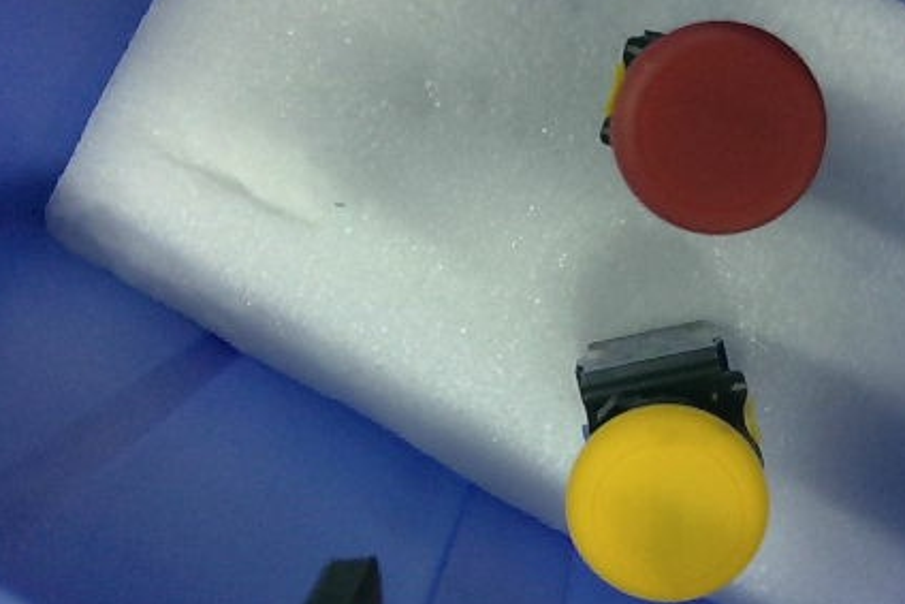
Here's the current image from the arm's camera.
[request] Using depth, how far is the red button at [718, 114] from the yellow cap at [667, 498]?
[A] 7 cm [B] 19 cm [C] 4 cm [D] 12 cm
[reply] [A] 7 cm
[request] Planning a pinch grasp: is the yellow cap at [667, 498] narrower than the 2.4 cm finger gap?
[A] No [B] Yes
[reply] [A] No
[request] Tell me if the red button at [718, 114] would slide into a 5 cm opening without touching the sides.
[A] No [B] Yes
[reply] [B] Yes
